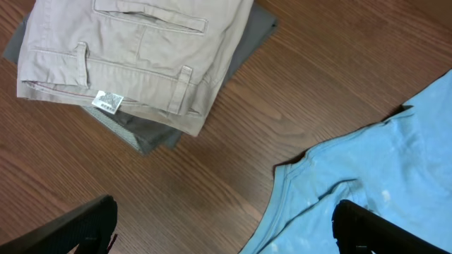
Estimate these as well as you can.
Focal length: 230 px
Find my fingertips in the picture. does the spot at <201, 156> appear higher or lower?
higher

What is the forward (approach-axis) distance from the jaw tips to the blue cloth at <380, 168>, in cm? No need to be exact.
18 centimetres

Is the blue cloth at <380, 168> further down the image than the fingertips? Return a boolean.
false

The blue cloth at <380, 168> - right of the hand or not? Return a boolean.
true

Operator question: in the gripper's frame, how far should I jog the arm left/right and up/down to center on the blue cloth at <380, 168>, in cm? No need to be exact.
21 centimetres to the right / 11 centimetres down

